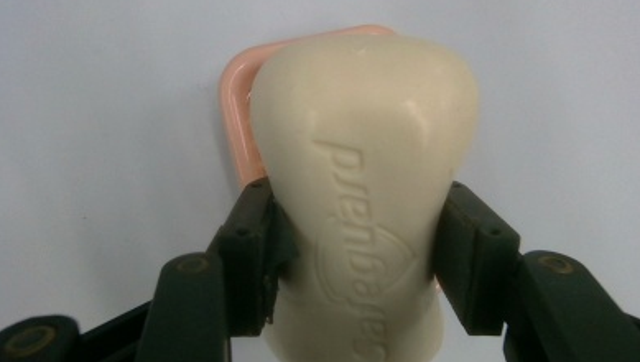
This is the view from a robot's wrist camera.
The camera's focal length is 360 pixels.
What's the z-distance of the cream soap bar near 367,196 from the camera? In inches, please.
3.1 inches

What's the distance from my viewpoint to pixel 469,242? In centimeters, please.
7.7 centimeters

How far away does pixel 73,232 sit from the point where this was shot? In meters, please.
0.165 meters

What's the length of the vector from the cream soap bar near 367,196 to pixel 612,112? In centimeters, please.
21.6 centimeters

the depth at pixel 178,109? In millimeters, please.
169 millimeters

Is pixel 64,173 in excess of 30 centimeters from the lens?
No

